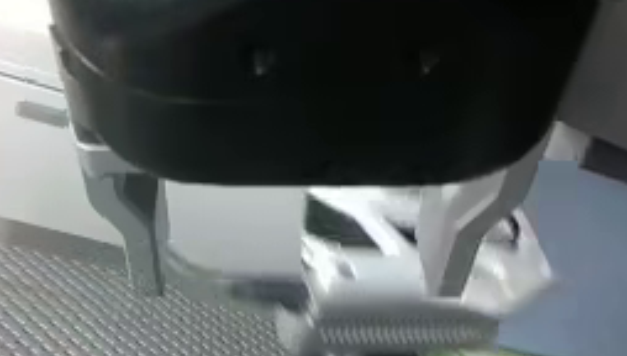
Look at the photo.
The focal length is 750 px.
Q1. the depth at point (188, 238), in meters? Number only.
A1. 1.250

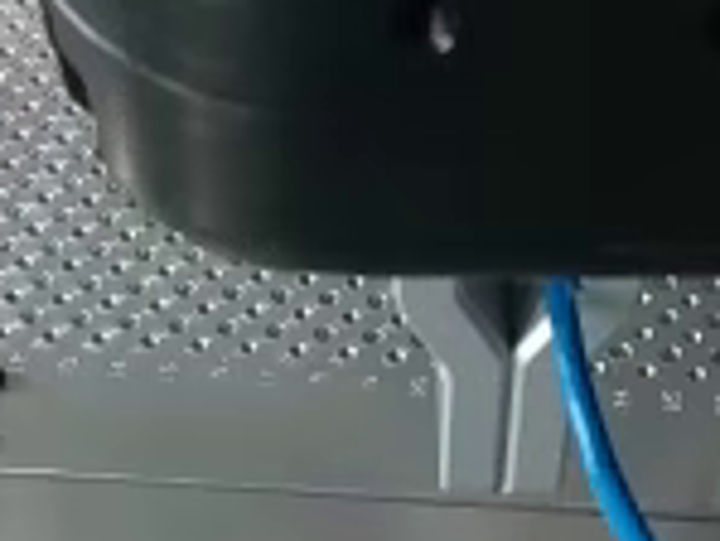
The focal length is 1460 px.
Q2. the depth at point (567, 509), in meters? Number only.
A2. 0.534

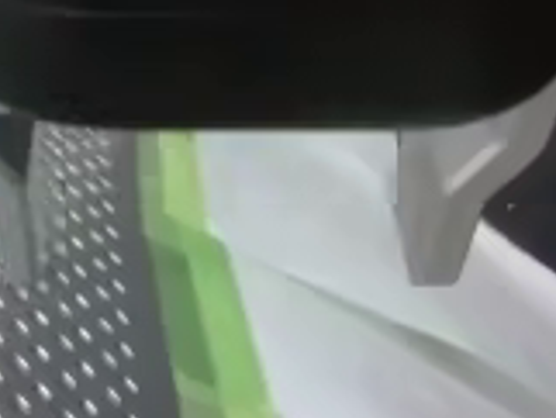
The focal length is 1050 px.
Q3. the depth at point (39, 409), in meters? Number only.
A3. 0.373

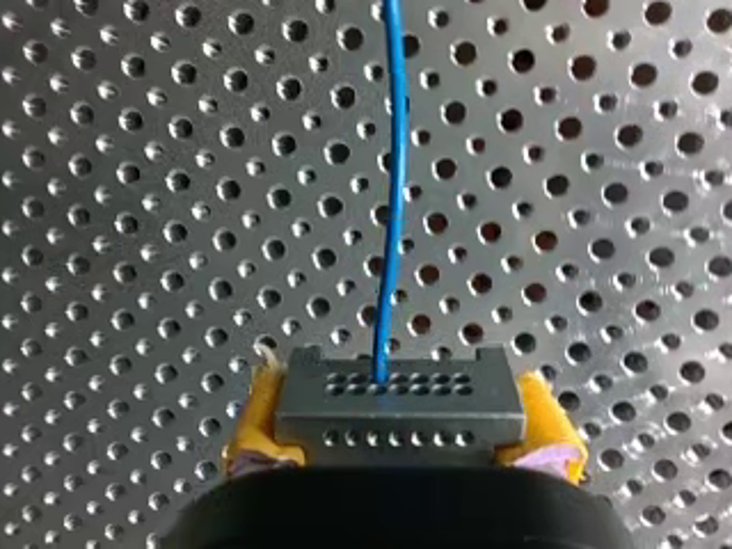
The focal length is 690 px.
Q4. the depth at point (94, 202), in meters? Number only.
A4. 0.277

